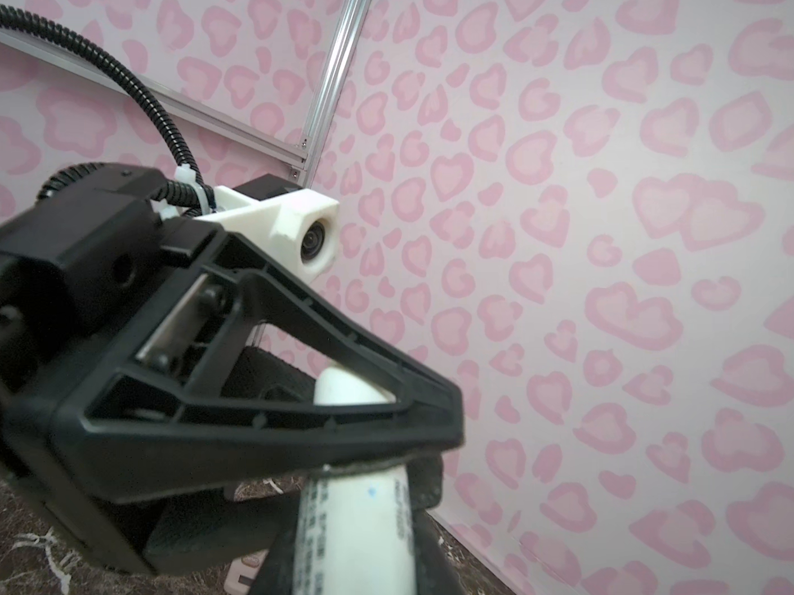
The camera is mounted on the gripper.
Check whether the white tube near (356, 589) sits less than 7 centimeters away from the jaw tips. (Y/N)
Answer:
Y.
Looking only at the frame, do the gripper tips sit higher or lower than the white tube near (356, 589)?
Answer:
Higher.
